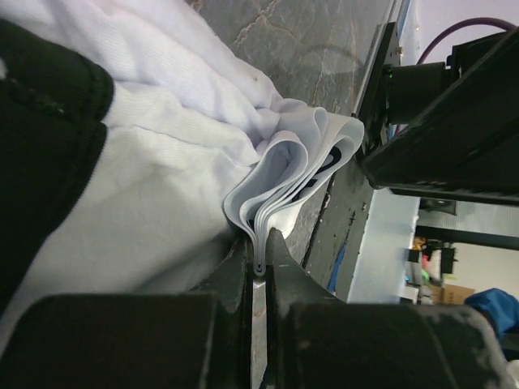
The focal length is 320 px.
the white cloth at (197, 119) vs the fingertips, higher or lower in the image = higher
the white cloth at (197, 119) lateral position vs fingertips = left 0.02 m
